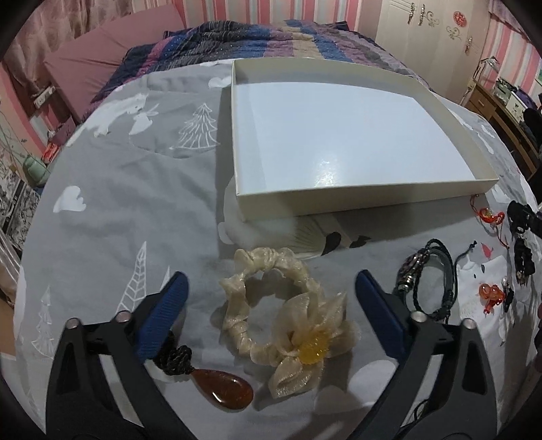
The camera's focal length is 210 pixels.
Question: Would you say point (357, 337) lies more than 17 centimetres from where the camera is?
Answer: Nope.

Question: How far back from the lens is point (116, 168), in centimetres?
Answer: 17.3 centimetres.

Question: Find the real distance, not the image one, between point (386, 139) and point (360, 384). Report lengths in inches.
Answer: 9.2 inches.

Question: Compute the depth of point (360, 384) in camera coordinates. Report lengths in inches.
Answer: 3.6 inches.

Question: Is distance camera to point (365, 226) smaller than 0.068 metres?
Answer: Nope.

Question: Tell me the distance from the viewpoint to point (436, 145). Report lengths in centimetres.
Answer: 20.7 centimetres.

